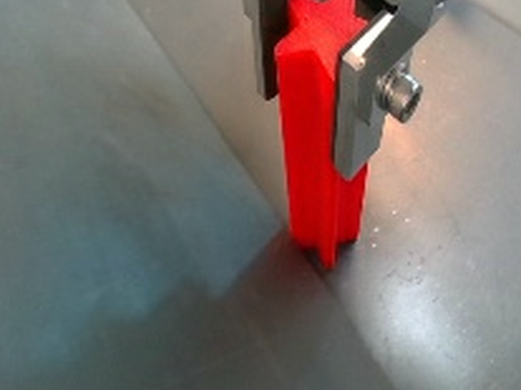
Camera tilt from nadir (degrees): 34°
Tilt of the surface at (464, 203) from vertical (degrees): 90°
